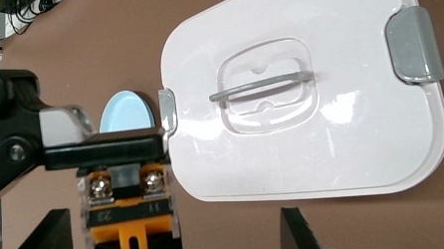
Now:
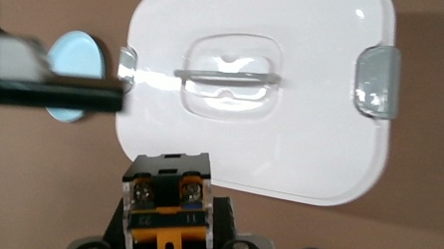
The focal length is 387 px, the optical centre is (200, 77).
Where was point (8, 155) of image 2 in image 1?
hidden
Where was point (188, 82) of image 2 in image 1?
[227, 104]
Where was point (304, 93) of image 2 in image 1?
[341, 80]
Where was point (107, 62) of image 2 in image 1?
[153, 111]
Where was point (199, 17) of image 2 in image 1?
[220, 40]
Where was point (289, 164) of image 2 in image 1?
[347, 157]
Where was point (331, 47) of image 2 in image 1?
[353, 27]
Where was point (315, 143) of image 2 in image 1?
[367, 128]
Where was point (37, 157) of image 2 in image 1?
hidden
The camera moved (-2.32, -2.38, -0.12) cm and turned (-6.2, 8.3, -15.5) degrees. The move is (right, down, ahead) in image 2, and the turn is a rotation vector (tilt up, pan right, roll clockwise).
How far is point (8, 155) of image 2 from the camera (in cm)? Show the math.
Same point in image 1: hidden, so can't triangulate
Estimated depth ~ 88.3 cm
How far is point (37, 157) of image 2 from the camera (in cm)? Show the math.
Same point in image 1: hidden, so can't triangulate
Estimated depth ~ 82.5 cm
